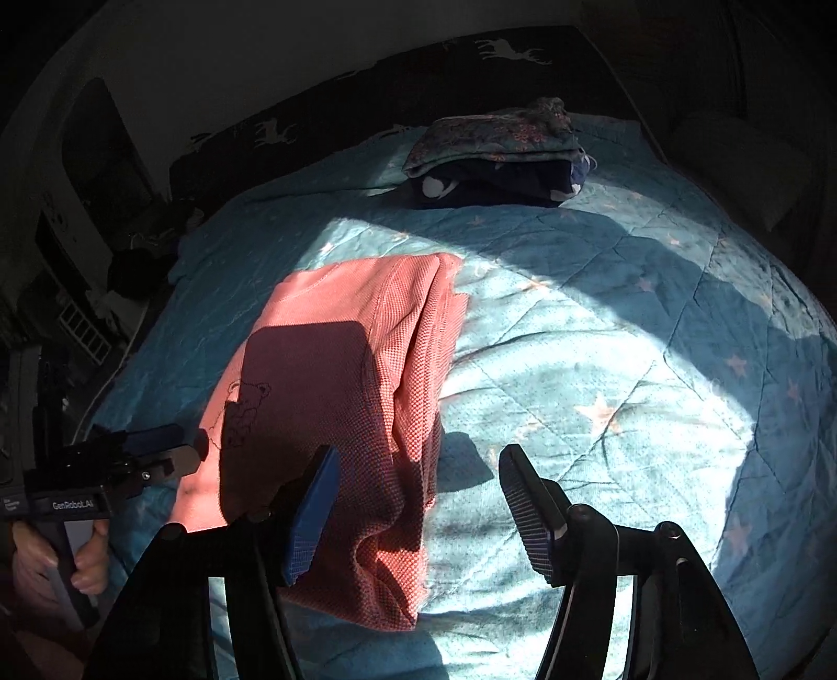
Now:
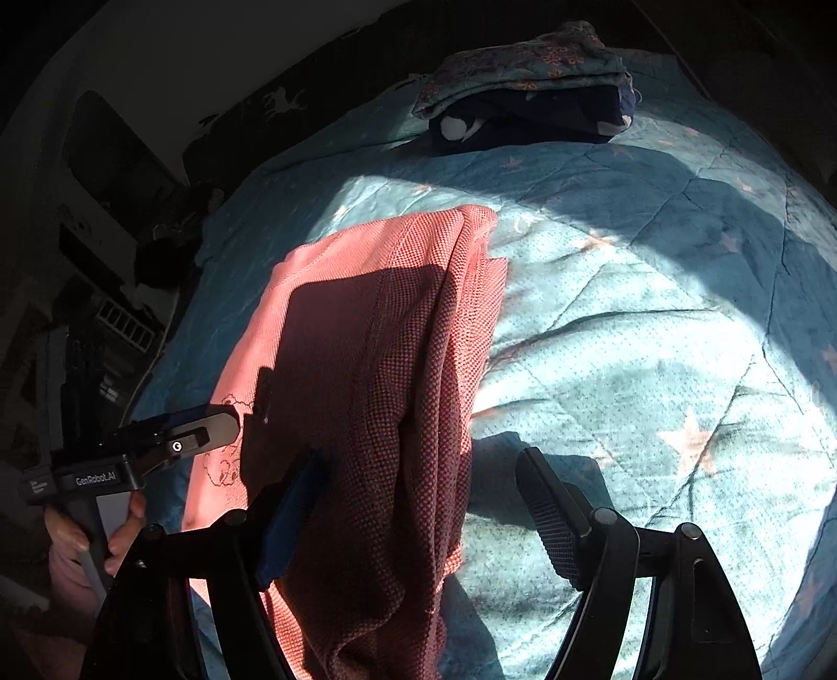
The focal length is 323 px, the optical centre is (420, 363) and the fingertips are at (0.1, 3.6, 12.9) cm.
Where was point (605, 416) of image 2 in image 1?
[535, 397]
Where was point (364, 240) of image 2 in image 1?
[358, 272]
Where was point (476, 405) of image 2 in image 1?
[443, 391]
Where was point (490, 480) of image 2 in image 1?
[454, 441]
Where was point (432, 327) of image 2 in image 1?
[415, 341]
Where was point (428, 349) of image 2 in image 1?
[412, 355]
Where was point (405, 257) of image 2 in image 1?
[396, 286]
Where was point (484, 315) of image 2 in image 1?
[449, 333]
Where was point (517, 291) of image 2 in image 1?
[473, 317]
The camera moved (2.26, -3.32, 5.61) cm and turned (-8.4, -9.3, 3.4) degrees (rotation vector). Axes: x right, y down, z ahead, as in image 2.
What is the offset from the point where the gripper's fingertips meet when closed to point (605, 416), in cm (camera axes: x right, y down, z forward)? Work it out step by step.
In image 1: (535, 397)
Lens distortion: noticeable, but triangulation still works here
With the camera's turn undone = (535, 397) rotated by (8.4, 9.3, -3.4) degrees = (598, 341)
Disparity in y = 341 - 416 = -75 px
Pixels from centre = 341 - 363 = -22 px
Depth = (focal length × move down - pixels from centre × move ahead) / disparity = (323 × (-3.32) - (-22) × 5.61) / (-75) = (-1072.36 - (-123.42)) / (-75) = -948.94 / (-75) = 12.7 cm
Right of the camera ≈ 8.3 cm
Down from the camera ≈ 2.4 cm
Offset = (right, down, depth) - fingertips = (8.3, 2.4, 12.7) - (0.1, 3.6, 12.9) = (8.2, -1.2, -0.2) cm
Would the fingertips close on that exact spot? no
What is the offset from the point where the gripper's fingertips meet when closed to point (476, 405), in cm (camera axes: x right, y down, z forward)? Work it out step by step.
In image 1: (443, 391)
Lens distortion: small
With the camera's turn undone = (443, 391) rotated by (8.4, 9.3, -3.4) degrees = (497, 341)
Disparity in y = 341 - 405 = -64 px
Pixels from centre = 341 - 363 = -22 px
Depth = (focal length × move down - pixels from centre × move ahead) / disparity = (323 × (-3.32) - (-22) × 5.61) / (-64) = (-1072.36 - (-123.42)) / (-64) = -948.94 / (-64) = 14.8 cm
Right of the camera = (x - centre x) × depth / focal length = (476 - 420) × 14.8 / 323 = 2.6 cm
Down from the camera = (y - centre y) × depth / focal length = (405 - 363) × 14.8 / 323 = 1.9 cm
Offset = (right, down, depth) - fingertips = (2.6, 1.9, 14.8) - (0.1, 3.6, 12.9) = (2.5, -1.7, 1.9) cm
Would the fingertips close on that exact spot? no
